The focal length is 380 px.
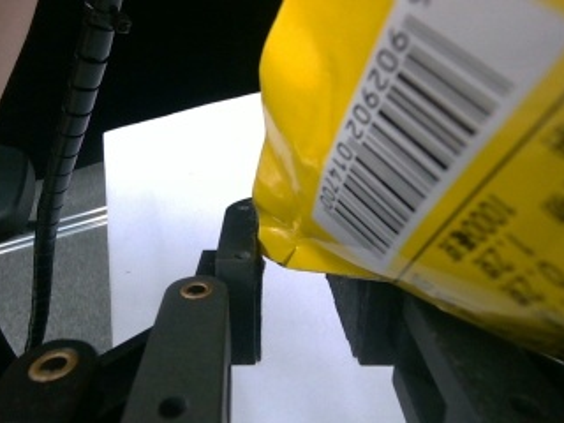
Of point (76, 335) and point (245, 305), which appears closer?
point (245, 305)

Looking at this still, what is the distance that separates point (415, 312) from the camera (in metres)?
0.069

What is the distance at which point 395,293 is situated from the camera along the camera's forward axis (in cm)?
7.8

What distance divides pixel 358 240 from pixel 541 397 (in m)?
0.040

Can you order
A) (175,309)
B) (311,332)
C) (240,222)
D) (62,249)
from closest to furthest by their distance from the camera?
1. (175,309)
2. (240,222)
3. (311,332)
4. (62,249)

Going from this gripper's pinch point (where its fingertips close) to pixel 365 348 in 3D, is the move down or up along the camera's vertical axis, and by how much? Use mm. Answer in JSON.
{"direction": "down", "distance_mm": 23}

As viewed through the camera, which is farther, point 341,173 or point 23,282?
point 23,282

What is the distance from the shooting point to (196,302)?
68 mm

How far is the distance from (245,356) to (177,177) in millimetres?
245

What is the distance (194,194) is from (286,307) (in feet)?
0.389

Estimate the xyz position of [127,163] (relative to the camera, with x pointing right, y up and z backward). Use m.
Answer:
(-0.132, 0.041, -0.322)

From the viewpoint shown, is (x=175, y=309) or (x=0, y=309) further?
(x=0, y=309)

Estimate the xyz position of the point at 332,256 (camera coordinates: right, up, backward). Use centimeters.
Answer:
(1.0, -0.9, -7.5)

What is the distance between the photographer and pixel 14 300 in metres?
1.009

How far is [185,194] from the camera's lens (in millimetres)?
294

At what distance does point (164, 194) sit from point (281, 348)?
15.2cm

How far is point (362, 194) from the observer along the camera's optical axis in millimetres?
76

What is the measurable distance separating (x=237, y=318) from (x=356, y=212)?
33 mm

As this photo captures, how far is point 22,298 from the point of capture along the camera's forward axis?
1014 mm

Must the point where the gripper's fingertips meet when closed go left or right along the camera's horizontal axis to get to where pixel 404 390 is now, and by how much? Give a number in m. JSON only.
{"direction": "right", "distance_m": 0.020}

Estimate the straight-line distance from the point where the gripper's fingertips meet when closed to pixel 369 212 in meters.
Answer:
0.039

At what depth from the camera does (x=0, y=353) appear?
321 mm

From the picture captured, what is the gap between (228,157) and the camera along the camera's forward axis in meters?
0.318

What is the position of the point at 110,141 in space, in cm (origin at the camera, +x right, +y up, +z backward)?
(-15.7, 6.4, -34.2)

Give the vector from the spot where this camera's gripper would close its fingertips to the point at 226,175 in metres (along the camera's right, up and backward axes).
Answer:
(-0.048, 0.035, -0.192)

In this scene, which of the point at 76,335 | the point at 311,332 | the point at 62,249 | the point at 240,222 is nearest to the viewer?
the point at 240,222
